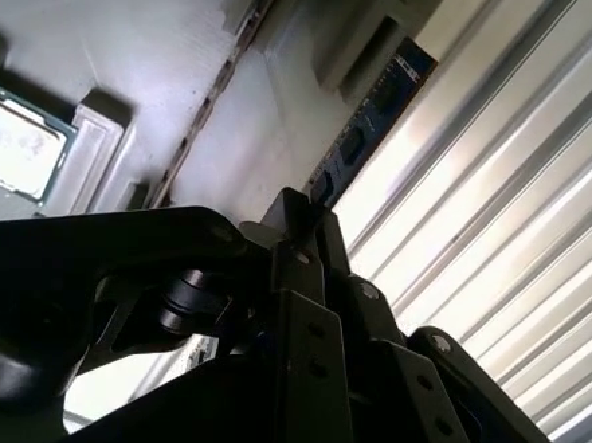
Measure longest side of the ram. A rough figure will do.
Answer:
5 cm.
